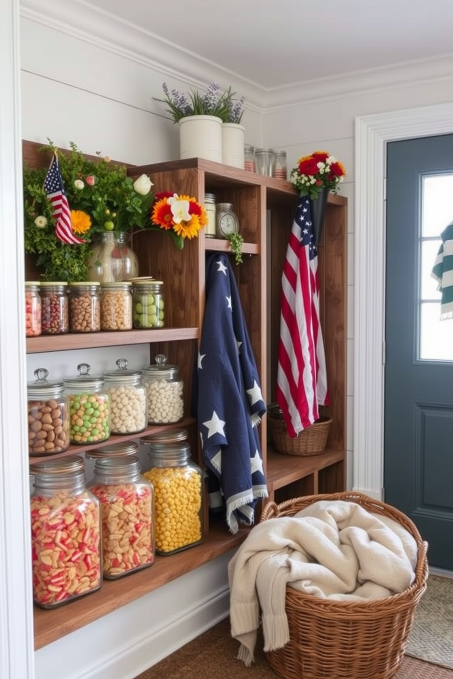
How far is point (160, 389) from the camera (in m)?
2.605
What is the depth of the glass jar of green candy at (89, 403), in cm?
230.5
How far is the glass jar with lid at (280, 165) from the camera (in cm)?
322.9
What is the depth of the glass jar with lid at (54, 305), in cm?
218.0
